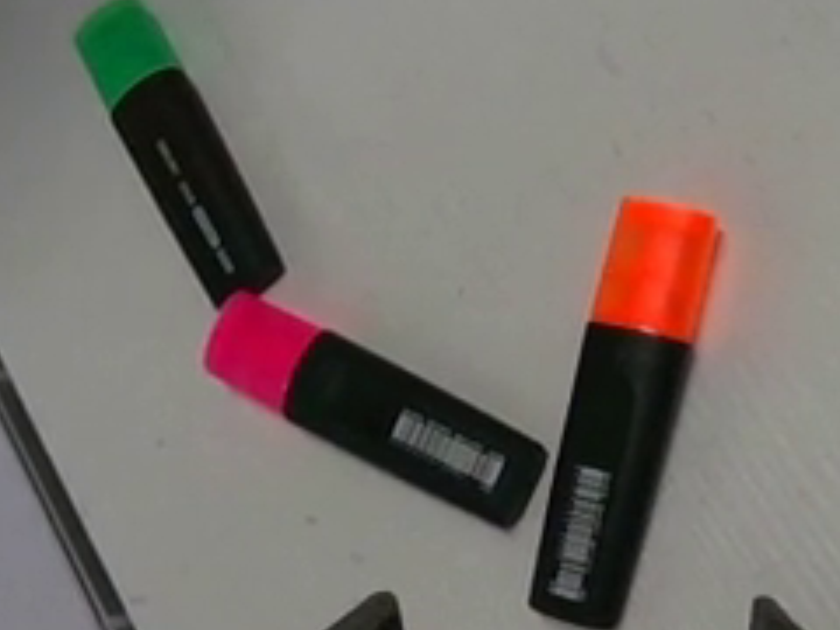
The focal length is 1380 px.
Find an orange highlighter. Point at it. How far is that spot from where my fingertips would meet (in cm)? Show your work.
Where the fingertips would meet: pixel (572, 629), depth: about 14.9 cm
Orange highlighter: pixel (635, 365), depth: about 33.3 cm
Forward = object depth - fingertip depth = 33.3 - 14.9 = 18.4 cm
Right of the fingertips: about 0.7 cm
Down from the fingertips: about -4.3 cm
Total distance = sqrt(forward^2 + right^2 + down^2) = sqrt(18.4^2 + 0.7^2 + (-4.3)^2) = 18.9 cm
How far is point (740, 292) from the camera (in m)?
0.34
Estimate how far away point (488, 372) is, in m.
0.37
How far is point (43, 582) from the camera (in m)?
0.42
